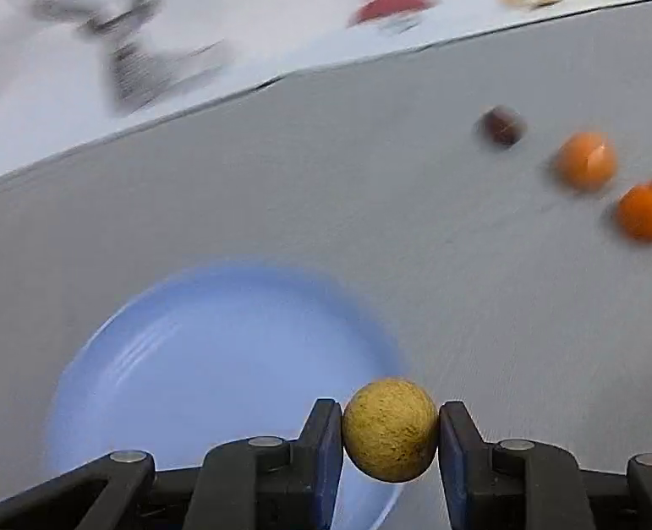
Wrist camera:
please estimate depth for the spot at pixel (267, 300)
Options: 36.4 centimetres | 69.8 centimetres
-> 36.4 centimetres
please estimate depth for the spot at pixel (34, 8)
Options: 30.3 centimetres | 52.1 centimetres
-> 52.1 centimetres
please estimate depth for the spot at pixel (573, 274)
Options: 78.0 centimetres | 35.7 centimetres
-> 35.7 centimetres
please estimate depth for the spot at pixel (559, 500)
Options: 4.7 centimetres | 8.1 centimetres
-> 8.1 centimetres
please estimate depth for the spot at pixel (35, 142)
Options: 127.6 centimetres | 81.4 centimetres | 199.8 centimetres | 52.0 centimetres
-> 52.0 centimetres
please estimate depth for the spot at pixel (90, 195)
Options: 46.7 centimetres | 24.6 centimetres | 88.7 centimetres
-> 46.7 centimetres
